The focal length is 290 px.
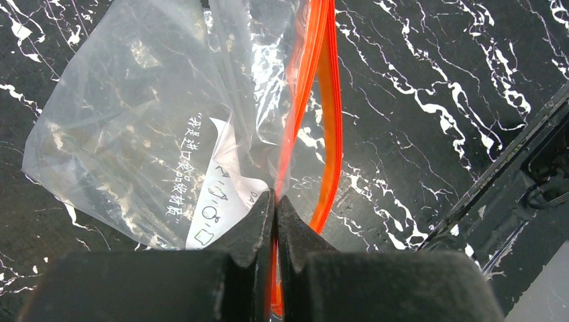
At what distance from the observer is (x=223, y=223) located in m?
0.294

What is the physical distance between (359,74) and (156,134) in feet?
0.783

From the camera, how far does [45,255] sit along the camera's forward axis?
0.875 feet

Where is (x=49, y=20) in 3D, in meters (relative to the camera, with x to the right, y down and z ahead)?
(-0.233, -0.146, 0.291)

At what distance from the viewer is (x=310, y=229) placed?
97mm

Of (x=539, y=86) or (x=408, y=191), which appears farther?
(x=539, y=86)

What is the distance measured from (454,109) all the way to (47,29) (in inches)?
18.28

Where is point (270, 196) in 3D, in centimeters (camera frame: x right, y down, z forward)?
(-0.4, 1.6, 14.3)

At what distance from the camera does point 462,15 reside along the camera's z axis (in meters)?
0.380

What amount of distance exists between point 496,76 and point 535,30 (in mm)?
99

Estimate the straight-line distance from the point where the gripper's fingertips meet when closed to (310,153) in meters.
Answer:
0.179

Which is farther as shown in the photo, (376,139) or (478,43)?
(478,43)

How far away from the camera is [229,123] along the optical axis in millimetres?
312

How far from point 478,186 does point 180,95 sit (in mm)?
368

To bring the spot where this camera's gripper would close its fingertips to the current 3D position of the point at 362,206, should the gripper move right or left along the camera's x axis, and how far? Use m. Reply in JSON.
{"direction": "right", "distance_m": 0.095}

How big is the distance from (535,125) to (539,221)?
126mm

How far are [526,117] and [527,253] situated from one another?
0.176 meters

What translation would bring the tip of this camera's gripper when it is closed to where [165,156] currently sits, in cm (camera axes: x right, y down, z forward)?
(-11.5, -2.6, 14.8)

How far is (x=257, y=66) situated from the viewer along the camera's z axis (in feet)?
1.063

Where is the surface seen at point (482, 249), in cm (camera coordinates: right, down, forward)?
(24.5, 10.4, 34.6)

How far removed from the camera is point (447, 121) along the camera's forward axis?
14.05 inches

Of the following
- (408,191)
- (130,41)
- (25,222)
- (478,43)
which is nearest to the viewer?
(25,222)

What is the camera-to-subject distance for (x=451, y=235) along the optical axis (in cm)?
34.2

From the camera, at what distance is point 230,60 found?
1.036 ft

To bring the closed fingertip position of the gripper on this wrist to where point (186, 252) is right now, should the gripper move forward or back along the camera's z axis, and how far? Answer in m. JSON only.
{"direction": "back", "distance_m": 0.114}

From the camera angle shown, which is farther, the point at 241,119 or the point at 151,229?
the point at 241,119

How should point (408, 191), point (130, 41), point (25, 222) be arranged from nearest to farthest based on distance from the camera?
point (25, 222)
point (130, 41)
point (408, 191)
